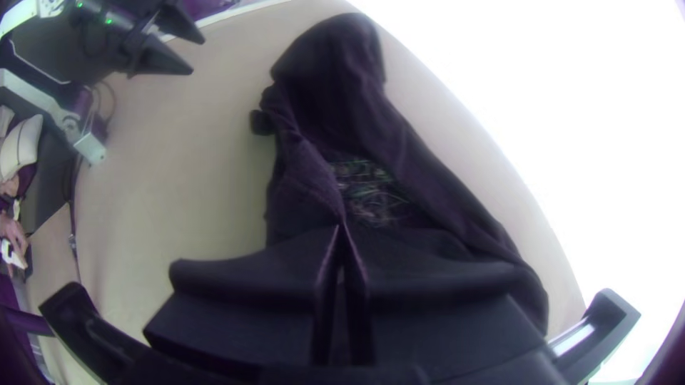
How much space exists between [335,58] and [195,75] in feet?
0.986

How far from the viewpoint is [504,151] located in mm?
378

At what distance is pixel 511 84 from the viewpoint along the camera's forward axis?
397mm

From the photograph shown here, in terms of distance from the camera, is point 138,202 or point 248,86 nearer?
point 138,202

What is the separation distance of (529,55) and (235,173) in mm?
543

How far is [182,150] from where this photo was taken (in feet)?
1.028

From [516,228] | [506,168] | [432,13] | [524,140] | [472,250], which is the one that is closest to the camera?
[472,250]

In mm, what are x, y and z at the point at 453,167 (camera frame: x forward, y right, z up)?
(340, 164, -6)

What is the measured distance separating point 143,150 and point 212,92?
16.1 centimetres

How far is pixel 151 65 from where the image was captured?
193 millimetres

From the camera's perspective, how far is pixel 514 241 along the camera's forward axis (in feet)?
0.940

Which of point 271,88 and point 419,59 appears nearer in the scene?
point 271,88

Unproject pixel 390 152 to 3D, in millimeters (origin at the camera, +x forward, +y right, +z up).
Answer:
(312, 61, 15)

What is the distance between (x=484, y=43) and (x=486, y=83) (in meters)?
0.089

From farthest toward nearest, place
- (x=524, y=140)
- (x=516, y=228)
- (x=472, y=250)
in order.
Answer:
(x=524, y=140), (x=516, y=228), (x=472, y=250)

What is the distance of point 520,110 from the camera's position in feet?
1.316

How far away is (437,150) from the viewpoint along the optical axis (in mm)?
351

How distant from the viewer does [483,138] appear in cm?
37.4

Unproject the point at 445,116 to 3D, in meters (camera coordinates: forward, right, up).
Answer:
(0.388, 0.174, 0.080)

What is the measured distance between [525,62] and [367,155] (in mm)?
373

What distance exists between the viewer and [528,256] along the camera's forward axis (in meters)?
0.275

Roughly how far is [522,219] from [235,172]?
434 mm

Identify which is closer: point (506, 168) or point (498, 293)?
point (498, 293)
